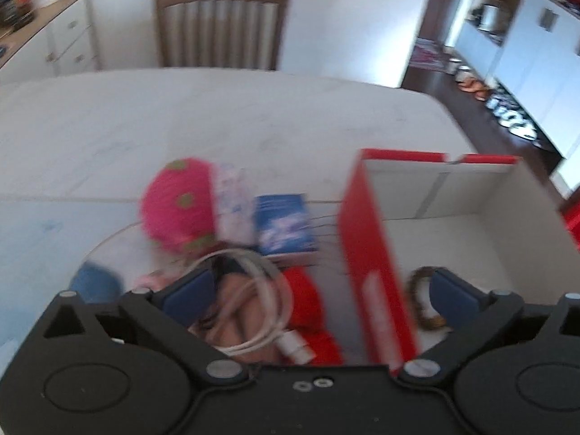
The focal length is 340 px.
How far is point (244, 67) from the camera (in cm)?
112.6
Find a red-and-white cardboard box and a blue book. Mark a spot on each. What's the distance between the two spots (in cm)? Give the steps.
Red-and-white cardboard box: pixel (487, 223), depth: about 39.7 cm
Blue book: pixel (285, 235), depth: about 31.7 cm
Gap across the image: about 24.8 cm
Depth gap = 39.7 - 31.7 = 8.0 cm
Distance = sqrt(gap across the image^2 + depth gap^2) = sqrt(24.8^2 + 8.0^2) = 26.1 cm
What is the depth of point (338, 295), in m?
0.313
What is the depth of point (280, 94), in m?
0.517
